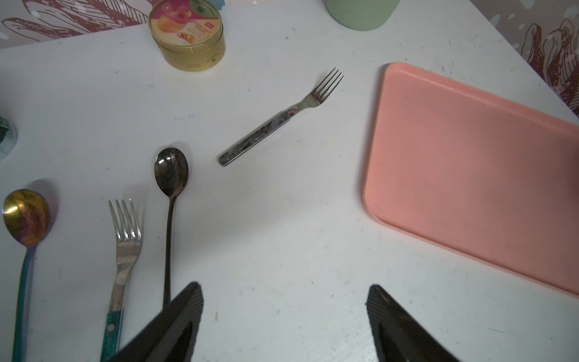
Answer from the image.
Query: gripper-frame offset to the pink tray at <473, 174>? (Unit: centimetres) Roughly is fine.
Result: You'd move 28 cm right, 4 cm down and 21 cm forward.
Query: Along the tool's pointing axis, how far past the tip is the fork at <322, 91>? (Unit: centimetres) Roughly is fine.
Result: About 29 cm along the axis.
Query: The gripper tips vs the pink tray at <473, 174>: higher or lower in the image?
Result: The gripper tips are lower in the image.
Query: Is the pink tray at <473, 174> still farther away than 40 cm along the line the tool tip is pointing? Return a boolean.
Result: False
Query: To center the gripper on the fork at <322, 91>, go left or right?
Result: Looks like right.
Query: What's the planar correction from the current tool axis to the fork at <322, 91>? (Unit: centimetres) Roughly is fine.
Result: To line the gripper up with the fork at <322, 91> in its own frame, it should move 6 cm right and 6 cm up.
